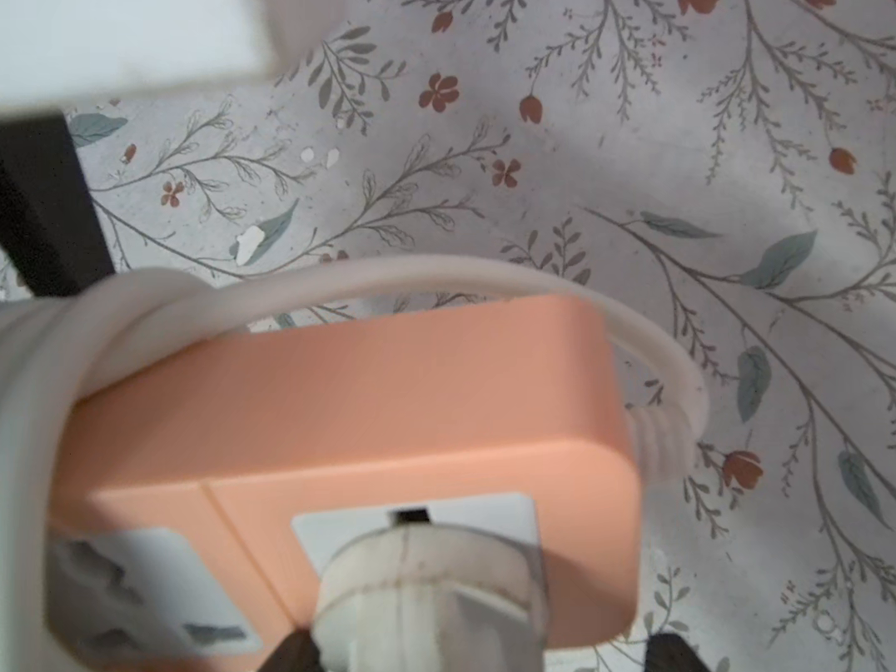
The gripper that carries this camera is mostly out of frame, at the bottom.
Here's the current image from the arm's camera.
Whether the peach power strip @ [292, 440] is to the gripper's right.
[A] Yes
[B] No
[B]
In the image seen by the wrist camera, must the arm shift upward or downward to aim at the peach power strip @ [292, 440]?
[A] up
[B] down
[A]
